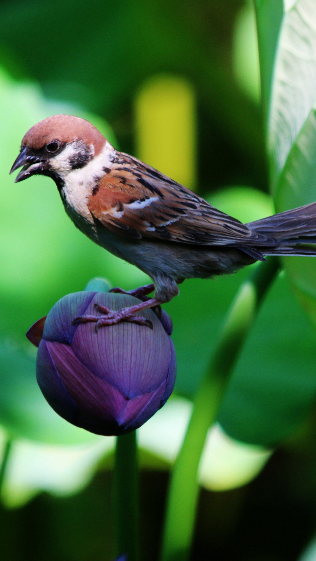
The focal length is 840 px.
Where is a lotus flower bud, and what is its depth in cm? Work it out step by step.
Position in the image: (103, 364)
Endpoints: (36, 322), (164, 402)
Size in pixels = √((164 − 36)² + (402 − 322)²) = 151 px
Actual size ≈ 5.6 cm
Depth = focal length × actual size / size in pixels = 840 × 5.6 / 151 = 31.2 cm
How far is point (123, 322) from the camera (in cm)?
31.7
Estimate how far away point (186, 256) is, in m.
0.382
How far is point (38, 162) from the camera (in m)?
0.352
